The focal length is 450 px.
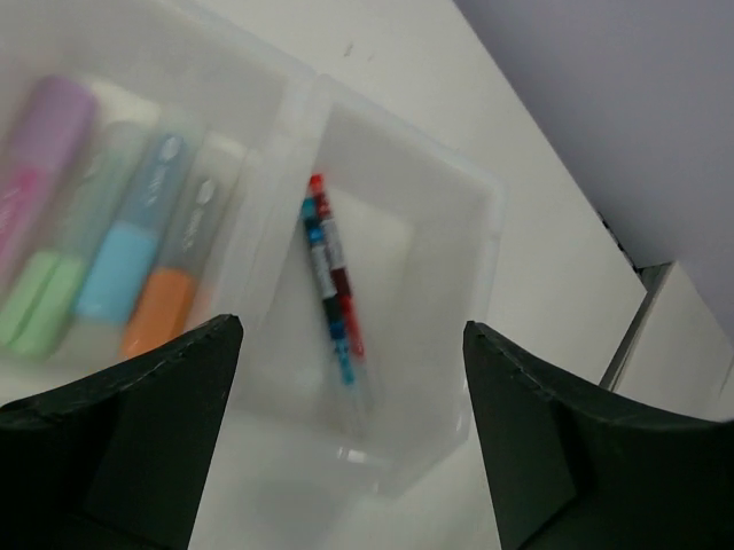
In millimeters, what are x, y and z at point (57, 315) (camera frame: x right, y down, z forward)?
(-129, 15, 186)

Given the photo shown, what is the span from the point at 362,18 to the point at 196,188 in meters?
0.18

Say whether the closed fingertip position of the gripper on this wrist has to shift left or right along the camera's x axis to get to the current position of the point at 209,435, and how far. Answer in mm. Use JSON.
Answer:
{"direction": "left", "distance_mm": 39}

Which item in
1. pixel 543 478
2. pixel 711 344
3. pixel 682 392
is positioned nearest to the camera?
pixel 543 478

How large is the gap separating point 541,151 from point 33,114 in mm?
354

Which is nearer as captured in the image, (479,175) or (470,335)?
(470,335)

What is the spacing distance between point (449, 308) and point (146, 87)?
0.638 ft

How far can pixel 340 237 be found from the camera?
0.28 metres

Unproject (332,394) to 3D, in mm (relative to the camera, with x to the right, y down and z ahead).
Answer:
(-20, 66, 259)

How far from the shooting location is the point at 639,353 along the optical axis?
0.40 metres

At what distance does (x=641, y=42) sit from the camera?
1.153ft

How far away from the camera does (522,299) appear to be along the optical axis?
34.6 cm

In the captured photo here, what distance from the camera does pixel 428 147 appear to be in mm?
226

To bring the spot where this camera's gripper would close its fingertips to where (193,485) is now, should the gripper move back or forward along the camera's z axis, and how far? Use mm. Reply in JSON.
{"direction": "back", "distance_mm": 34}

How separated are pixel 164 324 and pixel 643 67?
0.40m

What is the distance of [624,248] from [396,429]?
359mm

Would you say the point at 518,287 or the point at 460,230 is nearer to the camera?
the point at 460,230

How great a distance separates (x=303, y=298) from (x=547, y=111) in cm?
32.4

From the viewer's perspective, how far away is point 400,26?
33.2 centimetres

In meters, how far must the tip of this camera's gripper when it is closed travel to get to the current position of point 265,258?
0.05

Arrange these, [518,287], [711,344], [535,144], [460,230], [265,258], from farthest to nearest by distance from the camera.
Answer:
[711,344]
[535,144]
[518,287]
[460,230]
[265,258]

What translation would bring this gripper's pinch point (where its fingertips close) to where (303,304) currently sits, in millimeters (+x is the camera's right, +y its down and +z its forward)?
(-30, -2, 110)

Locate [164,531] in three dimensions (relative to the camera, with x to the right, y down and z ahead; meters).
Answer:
(-0.045, 0.057, 0.100)

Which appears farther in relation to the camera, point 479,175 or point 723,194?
point 723,194

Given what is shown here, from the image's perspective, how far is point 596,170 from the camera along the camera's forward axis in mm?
441

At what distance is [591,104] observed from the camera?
40.5 cm

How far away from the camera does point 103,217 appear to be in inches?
8.04
